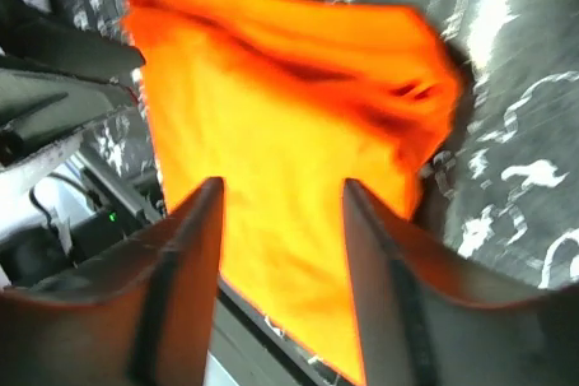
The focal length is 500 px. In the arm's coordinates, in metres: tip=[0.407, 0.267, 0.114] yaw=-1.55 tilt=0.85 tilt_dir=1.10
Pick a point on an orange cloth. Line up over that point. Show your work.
Orange cloth: pixel (284, 97)
Spot straight below the gripper: (440, 92)
Error right in the picture ≈ -0.079 m
Error up in the picture ≈ -0.025 m
Picture right, in the arm's axes = (cos(yaw), sin(yaw)) = (cos(-1.55), sin(-1.55)) = (0.021, -1.000)
Picture up, in the arm's axes = (-sin(yaw), cos(yaw)) = (1.000, 0.021)
Move = error right · picture right + error up · picture up = -0.079 · (0.021, -1.000) + (-0.025) · (1.000, 0.021) = (-0.027, 0.078) m
Goal = tip + move = (0.407, 0.267) + (-0.027, 0.078) = (0.380, 0.345) m
Distance to move = √((-0.027)² + 0.078²) = 0.083 m
Lined up already (within 0.02 m)? 0.083 ≥ 0.02, so no
